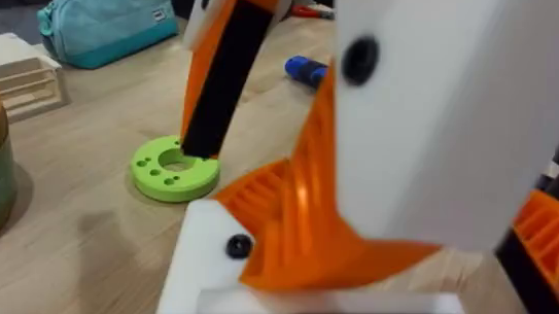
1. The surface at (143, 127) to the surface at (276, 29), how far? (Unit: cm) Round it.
My estimate is 44 centimeters.
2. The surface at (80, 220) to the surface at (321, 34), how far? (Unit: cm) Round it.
My estimate is 64 centimeters.
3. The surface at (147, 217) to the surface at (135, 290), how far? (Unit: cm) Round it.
My estimate is 8 centimeters.
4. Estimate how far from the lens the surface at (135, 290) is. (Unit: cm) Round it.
I'd say 30 centimeters.
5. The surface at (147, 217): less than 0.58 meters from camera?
Yep.
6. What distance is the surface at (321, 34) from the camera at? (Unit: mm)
818 millimeters.
